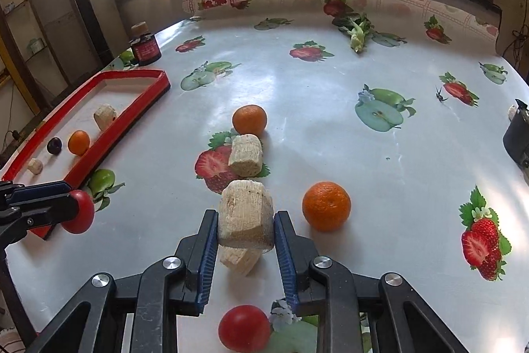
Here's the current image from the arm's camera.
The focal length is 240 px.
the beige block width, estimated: 26 mm
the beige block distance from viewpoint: 108 mm
